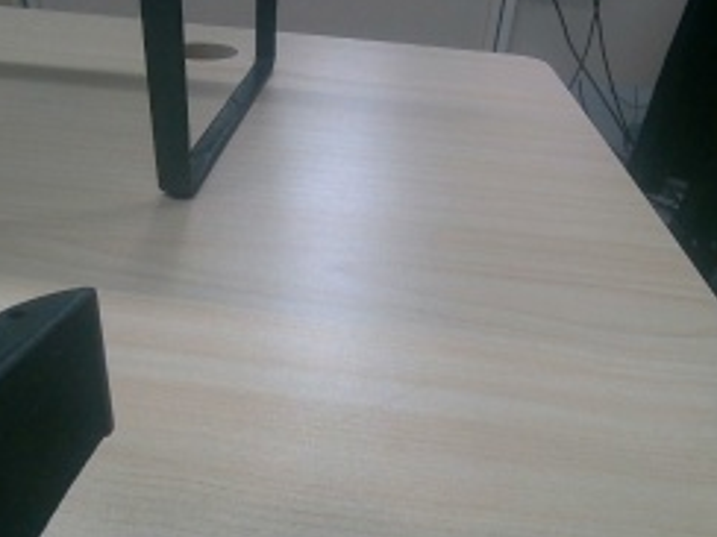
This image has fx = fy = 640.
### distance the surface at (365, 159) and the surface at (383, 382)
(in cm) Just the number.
10.7

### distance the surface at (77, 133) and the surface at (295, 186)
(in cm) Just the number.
8.1

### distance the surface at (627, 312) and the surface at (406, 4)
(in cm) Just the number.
148.9

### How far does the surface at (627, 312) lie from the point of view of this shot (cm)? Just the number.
14.9

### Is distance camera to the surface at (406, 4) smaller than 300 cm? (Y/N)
Y

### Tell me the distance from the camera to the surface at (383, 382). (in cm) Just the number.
12.3

